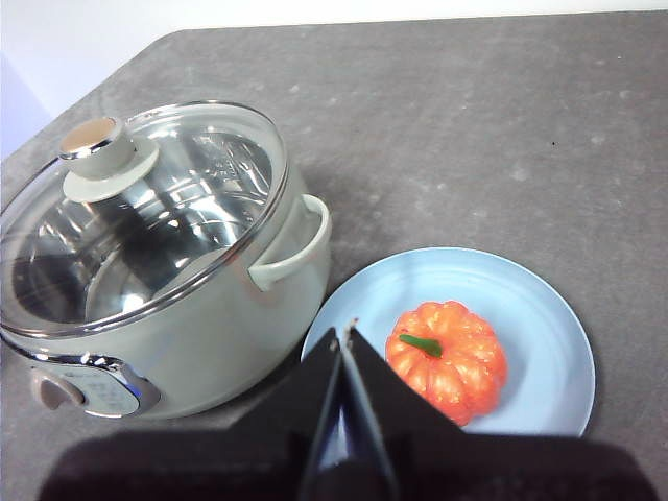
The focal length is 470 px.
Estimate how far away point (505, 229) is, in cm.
42.4
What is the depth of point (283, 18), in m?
0.859
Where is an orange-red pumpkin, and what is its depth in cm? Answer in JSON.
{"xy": [449, 358], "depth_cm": 29.4}
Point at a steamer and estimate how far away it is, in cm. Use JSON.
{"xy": [209, 324], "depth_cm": 29.5}
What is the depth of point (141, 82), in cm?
84.5
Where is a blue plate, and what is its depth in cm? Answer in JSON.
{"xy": [543, 324], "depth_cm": 34.7}
